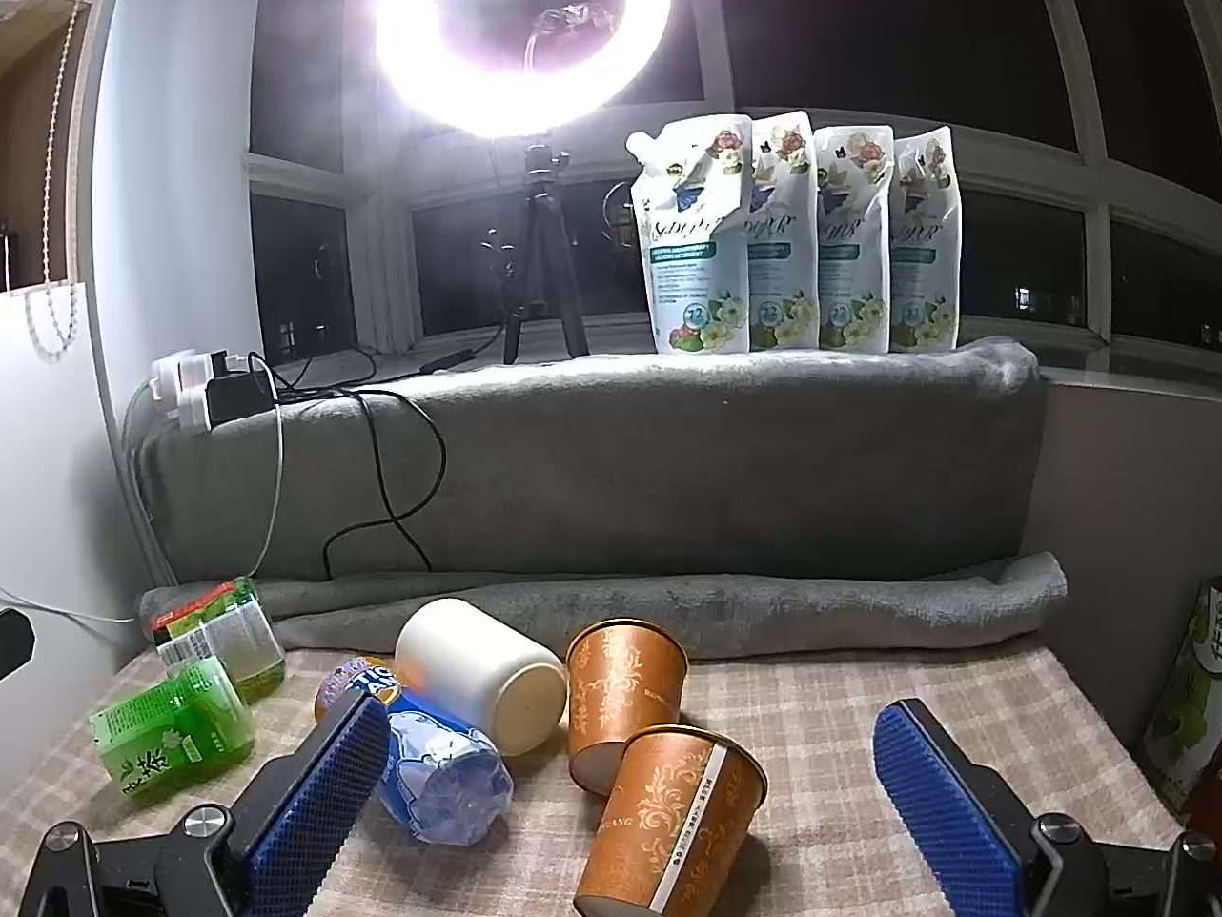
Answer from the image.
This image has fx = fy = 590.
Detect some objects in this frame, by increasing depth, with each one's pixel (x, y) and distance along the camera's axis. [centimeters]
1. clear blue plastic bottle: [443, 780], 24.7 cm
2. clear green plastic container: [193, 725], 28.7 cm
3. brown paper cup: [627, 676], 30.6 cm
4. white refill pouch: [466, 663], 31.6 cm
5. clear green plastic container: [229, 622], 35.9 cm
6. gray blanket: [714, 617], 40.3 cm
7. gray blanket: [809, 465], 40.3 cm
8. white refill pouch: [854, 163], 43.0 cm
9. white refill pouch: [926, 213], 43.5 cm
10. white refill pouch: [691, 193], 45.1 cm
11. white refill pouch: [783, 253], 46.0 cm

